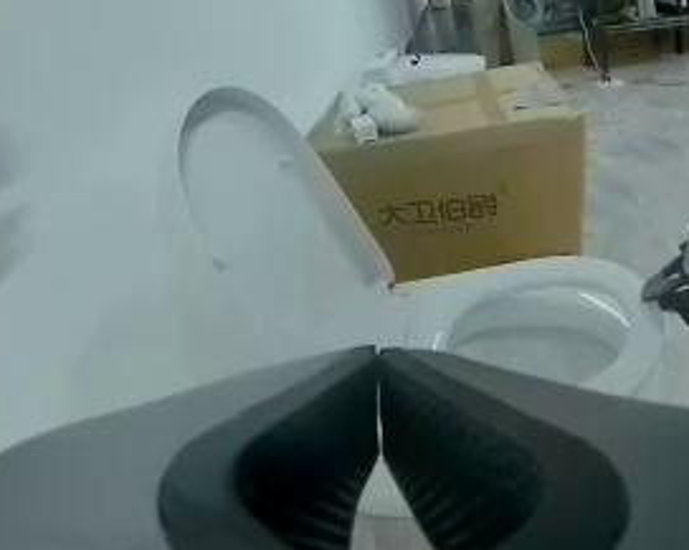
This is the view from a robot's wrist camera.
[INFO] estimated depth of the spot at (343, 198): 732 mm
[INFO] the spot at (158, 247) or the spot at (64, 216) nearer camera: The spot at (64, 216)
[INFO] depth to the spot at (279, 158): 623 mm
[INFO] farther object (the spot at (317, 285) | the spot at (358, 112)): The spot at (358, 112)
